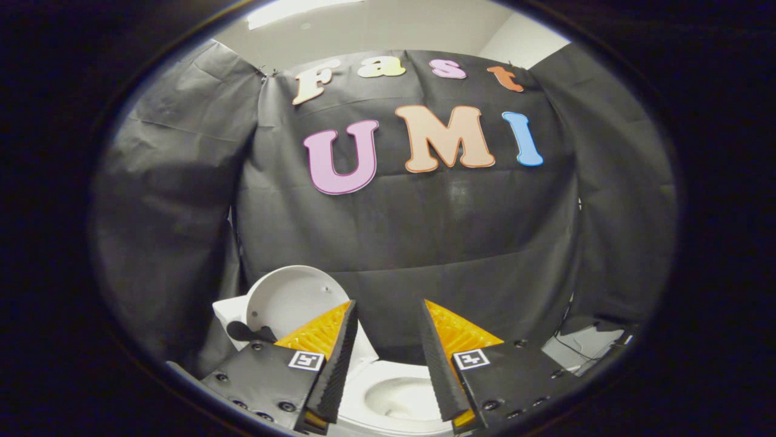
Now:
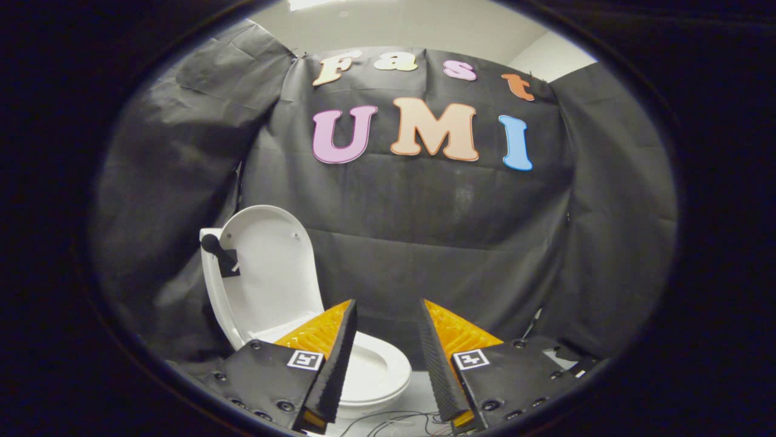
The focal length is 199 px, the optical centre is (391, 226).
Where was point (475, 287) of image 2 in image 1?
[516, 292]
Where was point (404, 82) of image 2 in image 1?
[398, 89]
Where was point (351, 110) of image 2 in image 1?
[348, 128]
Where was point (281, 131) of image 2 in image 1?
[269, 164]
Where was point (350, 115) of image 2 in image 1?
[347, 133]
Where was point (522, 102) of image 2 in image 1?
[515, 95]
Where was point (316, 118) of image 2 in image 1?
[307, 142]
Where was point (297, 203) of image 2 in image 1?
[309, 245]
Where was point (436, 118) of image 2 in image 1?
[445, 124]
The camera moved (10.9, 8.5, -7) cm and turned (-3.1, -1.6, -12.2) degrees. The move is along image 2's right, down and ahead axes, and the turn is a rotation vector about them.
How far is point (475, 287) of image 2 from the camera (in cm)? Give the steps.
In image 1: (516, 292)
Lens distortion: too large to triangulate
Depth ≈ 71.7 cm
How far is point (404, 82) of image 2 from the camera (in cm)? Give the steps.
In image 1: (398, 89)
Lens distortion: too large to triangulate
Depth ≈ 63.9 cm
